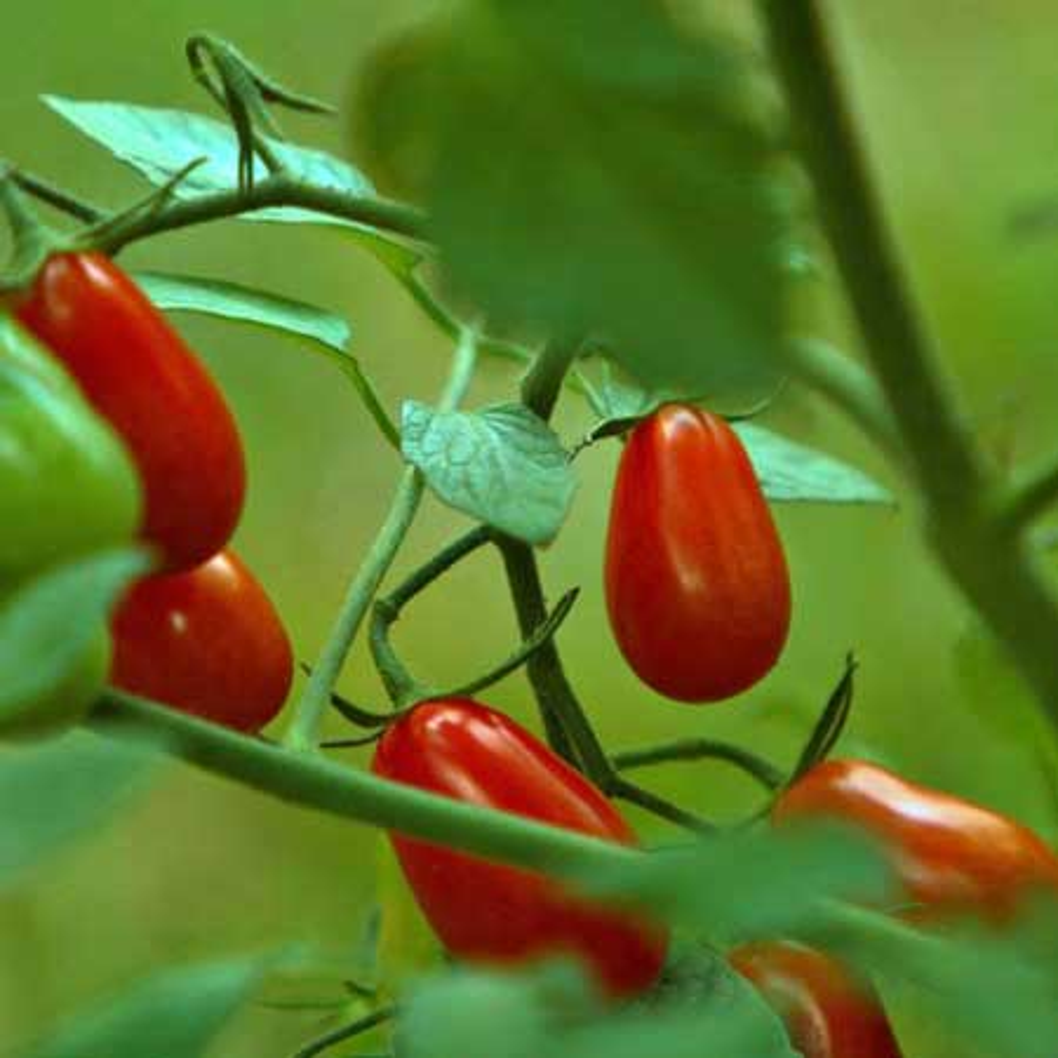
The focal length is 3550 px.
the ripe red tomato @ (146, 400) distance to camera ... 44.6 centimeters
the tomato stem @ (356, 793) z distance from camera ... 39.7 centimeters
farther from lens, the point at (222, 697) or the point at (647, 158) ... the point at (222, 697)
